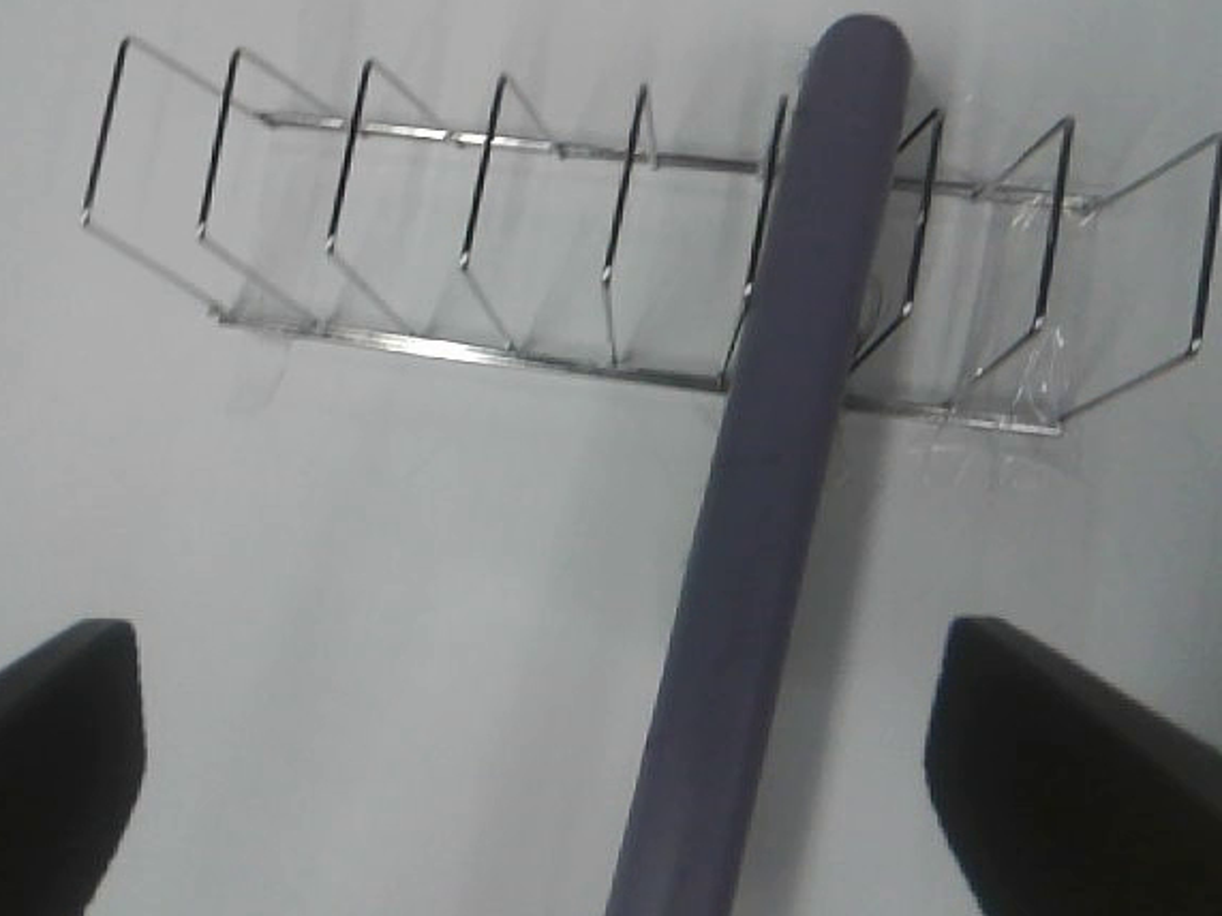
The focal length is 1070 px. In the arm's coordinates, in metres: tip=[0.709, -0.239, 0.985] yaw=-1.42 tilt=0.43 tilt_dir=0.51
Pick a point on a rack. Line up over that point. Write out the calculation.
Rack: pixel (929, 185)
Where the gripper would land: (635, 531)
Offset right in the image ≈ 0.101 m
Offset up in the image ≈ 0.120 m
Image right, in the arm's axes = (cos(yaw), sin(yaw)) = (cos(-1.42), sin(-1.42)) = (0.150, -0.989)
Image up, in the arm's axes = (-sin(yaw), cos(yaw)) = (0.989, 0.150)
Move = offset right × image right + offset up × image up = 0.101 × (0.150, -0.989) + 0.120 × (0.989, 0.150) = (0.134, -0.082) m
Goal = tip + move = (0.709, -0.239) + (0.134, -0.082) = (0.843, -0.321) m
Length of the move = √(0.134² + (-0.082)²) = 0.157 m
Lined up to begin with (within 0.02 m)? 0.157 ≥ 0.02, so no
